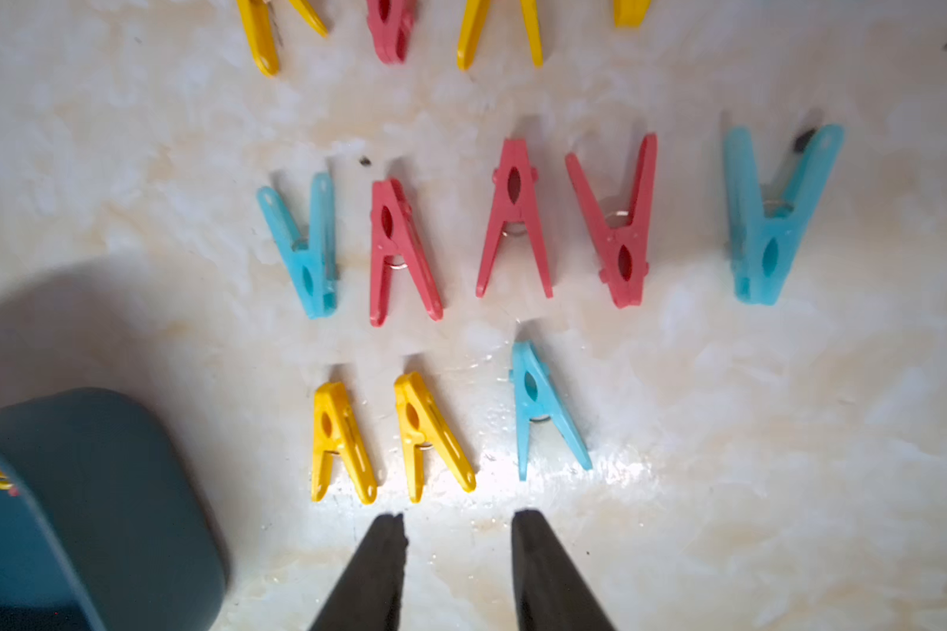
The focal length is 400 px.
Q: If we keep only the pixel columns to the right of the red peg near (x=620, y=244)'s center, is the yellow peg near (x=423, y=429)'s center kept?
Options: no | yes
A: no
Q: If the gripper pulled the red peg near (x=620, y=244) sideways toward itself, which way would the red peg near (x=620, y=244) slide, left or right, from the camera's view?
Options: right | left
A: left
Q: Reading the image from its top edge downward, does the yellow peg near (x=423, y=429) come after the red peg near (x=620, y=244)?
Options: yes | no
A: yes
